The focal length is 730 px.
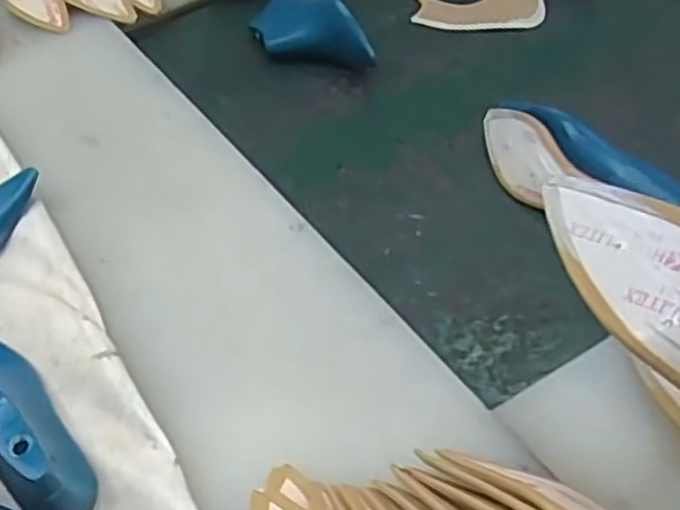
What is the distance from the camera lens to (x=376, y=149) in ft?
2.92

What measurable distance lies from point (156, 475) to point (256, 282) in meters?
0.22

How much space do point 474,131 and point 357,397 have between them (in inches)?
16.90

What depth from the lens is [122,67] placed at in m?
0.99

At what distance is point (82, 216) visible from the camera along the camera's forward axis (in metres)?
0.78

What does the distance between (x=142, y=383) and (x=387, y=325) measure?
8.35 inches

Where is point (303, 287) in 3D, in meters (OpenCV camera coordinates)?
(-0.034, 0.030, 0.682)

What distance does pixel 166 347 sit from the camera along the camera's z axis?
633mm

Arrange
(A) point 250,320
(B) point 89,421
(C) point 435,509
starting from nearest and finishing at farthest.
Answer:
1. (C) point 435,509
2. (B) point 89,421
3. (A) point 250,320

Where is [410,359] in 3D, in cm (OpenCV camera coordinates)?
(5.8, 8.6, 60.9)

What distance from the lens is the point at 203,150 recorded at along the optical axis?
2.756ft

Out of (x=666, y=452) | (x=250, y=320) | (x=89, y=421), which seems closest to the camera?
(x=666, y=452)

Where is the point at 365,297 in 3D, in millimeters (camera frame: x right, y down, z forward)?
(23, 38, 664)

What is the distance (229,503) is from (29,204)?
43.7 cm

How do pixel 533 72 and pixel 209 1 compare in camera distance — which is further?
pixel 209 1

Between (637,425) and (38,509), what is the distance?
0.43 m

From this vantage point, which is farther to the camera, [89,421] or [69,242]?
[69,242]

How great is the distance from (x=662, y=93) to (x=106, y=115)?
0.70m

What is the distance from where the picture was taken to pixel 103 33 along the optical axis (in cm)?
109.6

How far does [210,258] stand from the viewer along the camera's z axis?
71.3 centimetres

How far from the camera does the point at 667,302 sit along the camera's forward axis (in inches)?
16.04

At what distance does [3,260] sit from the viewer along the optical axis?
716 mm

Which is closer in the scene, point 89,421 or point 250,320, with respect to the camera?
point 89,421
